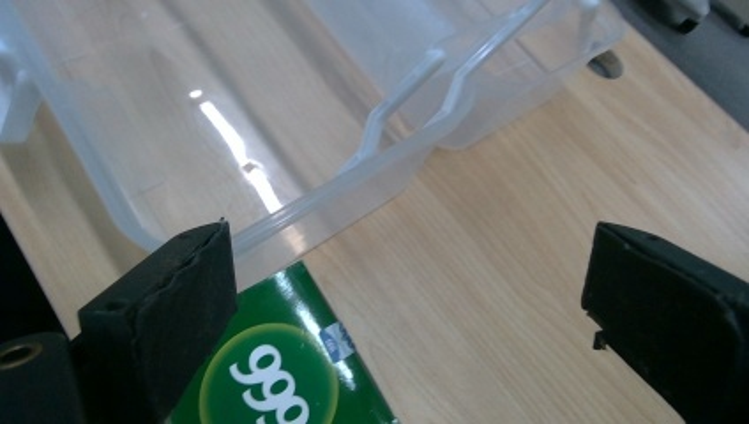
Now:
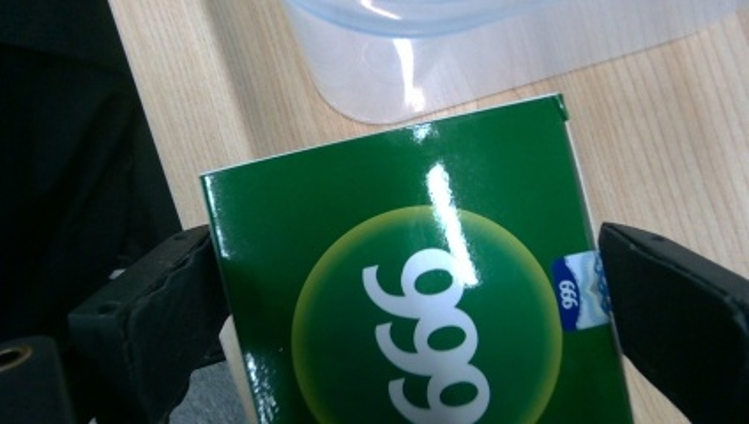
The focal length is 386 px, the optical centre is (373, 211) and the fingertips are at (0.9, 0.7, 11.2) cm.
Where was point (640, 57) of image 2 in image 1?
[379, 211]
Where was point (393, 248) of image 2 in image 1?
[242, 351]
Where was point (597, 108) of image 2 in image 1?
[366, 243]
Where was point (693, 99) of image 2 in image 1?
[415, 224]
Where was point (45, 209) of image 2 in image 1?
out of view
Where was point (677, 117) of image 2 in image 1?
[411, 236]
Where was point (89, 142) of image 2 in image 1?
out of view
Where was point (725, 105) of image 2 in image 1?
[433, 225]
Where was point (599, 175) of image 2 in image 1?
[380, 279]
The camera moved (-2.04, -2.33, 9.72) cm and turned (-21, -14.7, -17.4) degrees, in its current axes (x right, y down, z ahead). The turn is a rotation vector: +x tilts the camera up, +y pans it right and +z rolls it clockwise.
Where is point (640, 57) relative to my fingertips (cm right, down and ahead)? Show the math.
In image 1: (379, 211)
Lens distortion: small
Without the rotation = (379, 211) rotated by (21, 14.7, 17.4) degrees = (507, 80)
Disparity in x = 507 - 640 = -133 px
Pixels from centre = 507 - 373 = 134 px
Depth = (focal length × move right - pixels from centre × move ahead) / disparity = (386 × (-2.04) - 134 × 9.72) / (-133) = (-787.44 - 1302.48) / (-133) = -2089.92 / (-133) = 15.7 cm
Right of the camera ≈ 11.0 cm
Down from the camera ≈ -6.4 cm
Offset = (right, down, depth) - fingertips = (11.0, -6.4, 15.7) - (0.9, 0.7, 11.2) = (10.1, -7.1, 4.5) cm
Between the fingers? no
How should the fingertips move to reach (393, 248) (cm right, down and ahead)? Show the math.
In image 1: (242, 351)
Lens distortion: small
Without the rotation = (242, 351) rotated by (21, 14.7, 17.4) degrees = (337, 175)
Disparity in y = 175 - 248 = -73 px
Pixels from centre = 175 - 211 = -36 px
Depth = (focal length × move down - pixels from centre × move ahead) / disparity = (386 × (-2.33) - (-36) × 9.72) / (-73) = (-899.38 - (-349.92)) / (-73) = -549.46 / (-73) = 7.5 cm
Right of the camera = (x - centre x) × depth / focal length = (393 - 373) × 7.5 / 386 = 0.4 cm
Down from the camera = (y - centre y) × depth / focal length = (248 - 211) × 7.5 / 386 = 0.7 cm
Offset = (right, down, depth) - fingertips = (0.4, 0.7, 7.5) - (0.9, 0.7, 11.2) = (-0.5, 0.0, -3.7) cm
Between the fingers? maybe
